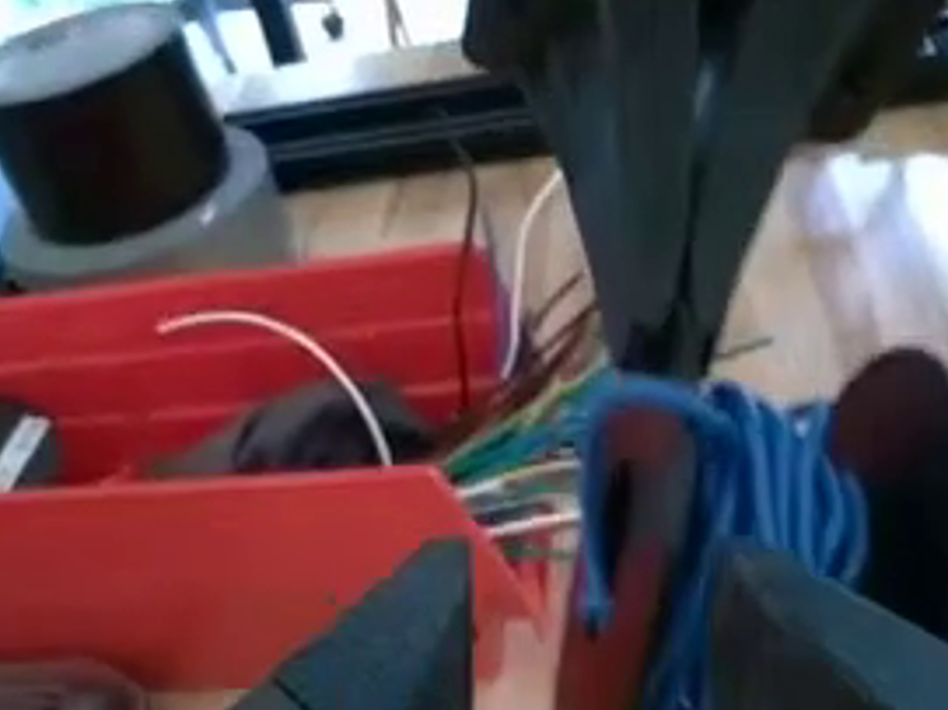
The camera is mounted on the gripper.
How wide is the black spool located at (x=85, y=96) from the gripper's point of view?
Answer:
9.5 centimeters.
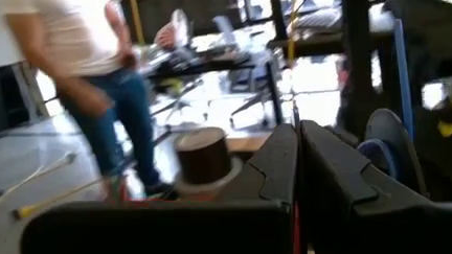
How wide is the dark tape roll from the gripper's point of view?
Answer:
9.1 centimeters.
